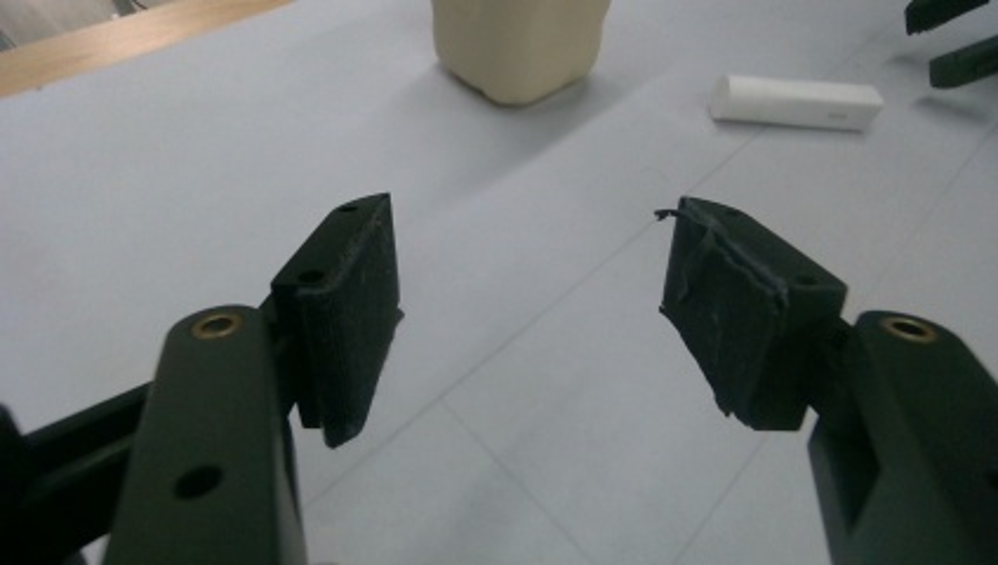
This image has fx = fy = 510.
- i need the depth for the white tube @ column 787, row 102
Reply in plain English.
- Its depth is about 28.1cm.
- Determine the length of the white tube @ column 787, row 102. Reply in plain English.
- Estimated 9.2cm.
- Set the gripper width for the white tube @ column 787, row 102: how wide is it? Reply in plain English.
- Something like 2.3cm.
